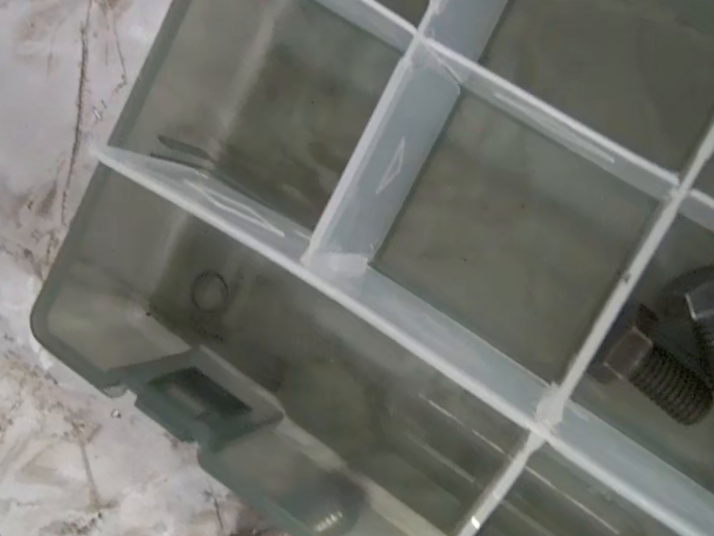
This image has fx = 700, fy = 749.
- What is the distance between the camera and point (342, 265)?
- Roughly 202mm from the viewpoint.
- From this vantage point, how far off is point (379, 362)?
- I'd estimate 236mm.
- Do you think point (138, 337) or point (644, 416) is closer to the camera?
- Point (644, 416) is nearer the lens.
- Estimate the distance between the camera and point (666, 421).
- The camera is 201mm from point (666, 421).
